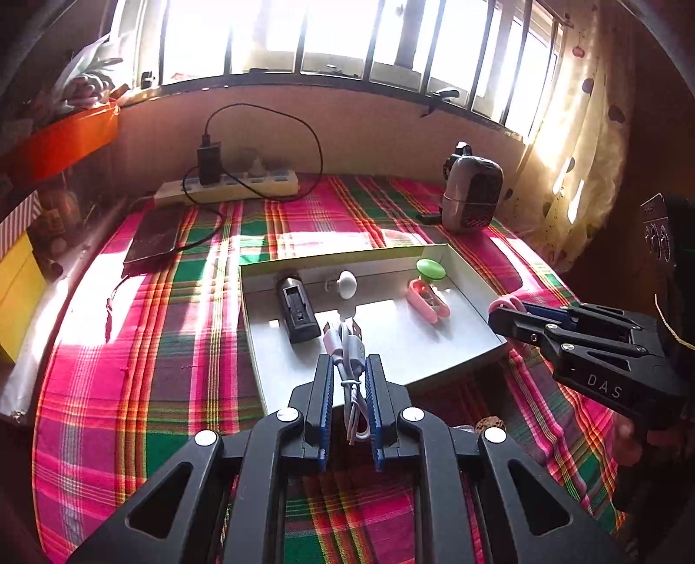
**Question:** If I'm looking through this camera, how far away is the surface at column 551, row 310 in inches? Tell me briefly.
**Answer:** Close to 5.8 in.

**Question:** What's the length of the vector from the surface at column 551, row 310 to the surface at column 235, row 386 in inches? Answer in a sentence.
**Answer:** It comes to 9.4 in.

**Question:** which one is more distant the surface at column 343, row 76 or the surface at column 355, row 261
Answer in a sentence.
**Answer:** I'd go with the surface at column 343, row 76.

**Question:** Estimate depth: the surface at column 139, row 300. In inches, please. Tell me briefly.
**Answer:** Somewhere near 8.7 in.

**Question:** What depth does the camera see the surface at column 496, row 389 at in inches? Answer in a sentence.
**Answer:** I'd say 8.3 in.

**Question:** depth of the surface at column 423, row 315
In inches, please. Tell me briefly.
**Answer:** Depth: 10.4 in.

